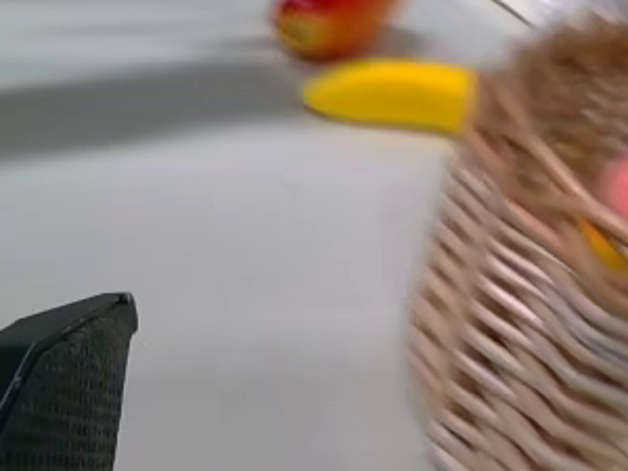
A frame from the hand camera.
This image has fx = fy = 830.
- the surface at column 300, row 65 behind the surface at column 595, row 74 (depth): 18 cm
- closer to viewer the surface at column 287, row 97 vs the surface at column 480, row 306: the surface at column 480, row 306
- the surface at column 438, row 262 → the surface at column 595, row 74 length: 11 cm
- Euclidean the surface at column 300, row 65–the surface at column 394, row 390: 27 cm
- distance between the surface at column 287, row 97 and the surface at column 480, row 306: 25 cm
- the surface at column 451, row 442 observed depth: 23 cm
